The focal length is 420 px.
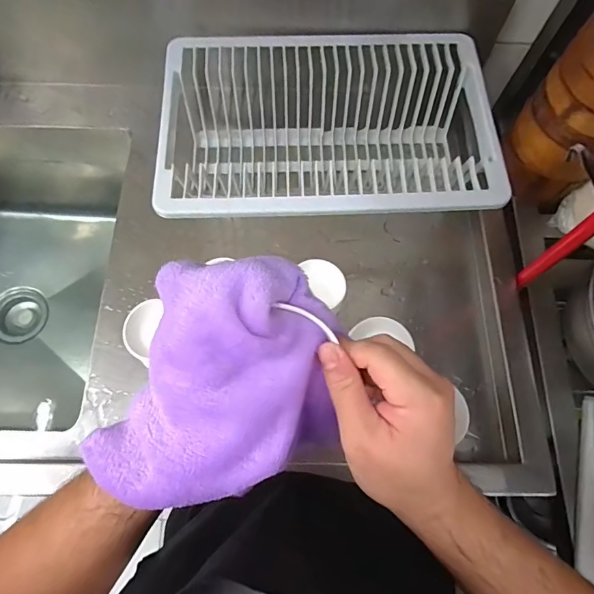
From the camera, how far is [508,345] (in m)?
0.583

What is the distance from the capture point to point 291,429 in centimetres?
26.7

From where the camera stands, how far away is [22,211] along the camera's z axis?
99.7cm

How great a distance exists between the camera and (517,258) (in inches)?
25.01

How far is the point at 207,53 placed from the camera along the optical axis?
25.31 inches

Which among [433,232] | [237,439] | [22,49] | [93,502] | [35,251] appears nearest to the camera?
[237,439]

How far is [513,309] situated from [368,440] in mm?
448

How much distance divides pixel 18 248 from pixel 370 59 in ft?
2.800

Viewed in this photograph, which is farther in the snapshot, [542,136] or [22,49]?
[22,49]

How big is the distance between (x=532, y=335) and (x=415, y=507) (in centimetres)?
43.2

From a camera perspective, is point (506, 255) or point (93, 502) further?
point (506, 255)

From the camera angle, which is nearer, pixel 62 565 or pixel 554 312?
pixel 62 565

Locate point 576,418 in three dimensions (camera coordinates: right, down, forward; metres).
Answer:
(0.383, 0.167, 0.575)

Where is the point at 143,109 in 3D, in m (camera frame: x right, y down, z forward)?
(-0.287, -0.349, 0.781)

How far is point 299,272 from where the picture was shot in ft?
0.970

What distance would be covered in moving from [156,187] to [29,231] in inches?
22.99

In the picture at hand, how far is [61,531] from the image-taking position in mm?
292

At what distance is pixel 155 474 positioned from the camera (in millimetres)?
271

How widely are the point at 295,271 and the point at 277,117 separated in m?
0.491

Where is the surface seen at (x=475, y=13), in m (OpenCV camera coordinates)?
(0.278, -0.441, 0.653)

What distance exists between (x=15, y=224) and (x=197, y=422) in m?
0.931

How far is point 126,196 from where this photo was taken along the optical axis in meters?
0.668

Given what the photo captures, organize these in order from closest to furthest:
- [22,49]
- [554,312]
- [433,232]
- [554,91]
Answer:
[554,91], [554,312], [433,232], [22,49]
